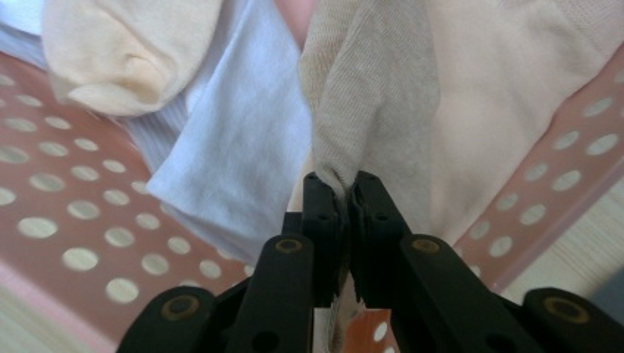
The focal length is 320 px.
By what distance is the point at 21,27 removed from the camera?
0.450ft

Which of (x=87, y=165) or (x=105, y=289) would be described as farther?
(x=87, y=165)

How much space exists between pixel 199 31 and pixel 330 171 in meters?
0.070

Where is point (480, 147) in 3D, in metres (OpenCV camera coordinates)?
(0.071, -0.012, 0.134)

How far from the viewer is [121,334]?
0.083 metres

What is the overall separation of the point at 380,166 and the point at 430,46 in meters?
0.045

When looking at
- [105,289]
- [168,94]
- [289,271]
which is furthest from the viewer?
[168,94]

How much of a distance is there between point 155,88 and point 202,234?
61 mm

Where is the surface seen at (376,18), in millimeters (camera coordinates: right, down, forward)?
(19, -47, 95)

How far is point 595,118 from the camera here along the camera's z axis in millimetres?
113

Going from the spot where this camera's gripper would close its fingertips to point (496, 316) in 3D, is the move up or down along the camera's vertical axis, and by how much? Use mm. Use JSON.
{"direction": "down", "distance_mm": 16}

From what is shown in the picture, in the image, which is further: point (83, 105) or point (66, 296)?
point (83, 105)

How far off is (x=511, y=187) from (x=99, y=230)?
0.152m

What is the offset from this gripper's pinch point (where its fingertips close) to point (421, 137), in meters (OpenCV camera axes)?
(0.030, -0.020, 0.000)

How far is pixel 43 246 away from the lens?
8.8cm

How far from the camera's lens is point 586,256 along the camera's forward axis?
14.6 cm

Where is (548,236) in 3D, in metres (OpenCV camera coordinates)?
(0.074, 0.019, 0.099)

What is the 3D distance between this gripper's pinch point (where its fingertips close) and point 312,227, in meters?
0.036

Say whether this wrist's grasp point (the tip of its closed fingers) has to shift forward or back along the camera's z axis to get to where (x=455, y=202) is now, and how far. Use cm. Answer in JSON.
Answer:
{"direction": "forward", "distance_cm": 2.4}

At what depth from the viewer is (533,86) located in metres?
0.130

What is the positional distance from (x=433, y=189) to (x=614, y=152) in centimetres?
5.7

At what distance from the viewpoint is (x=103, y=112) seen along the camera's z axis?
128 mm

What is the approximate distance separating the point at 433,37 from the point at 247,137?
3.40 inches

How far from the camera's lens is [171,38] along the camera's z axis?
11.4 cm

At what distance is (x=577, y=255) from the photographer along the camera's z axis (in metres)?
0.146

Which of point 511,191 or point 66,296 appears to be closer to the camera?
point 66,296

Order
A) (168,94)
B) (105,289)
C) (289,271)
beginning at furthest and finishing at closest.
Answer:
1. (168,94)
2. (105,289)
3. (289,271)
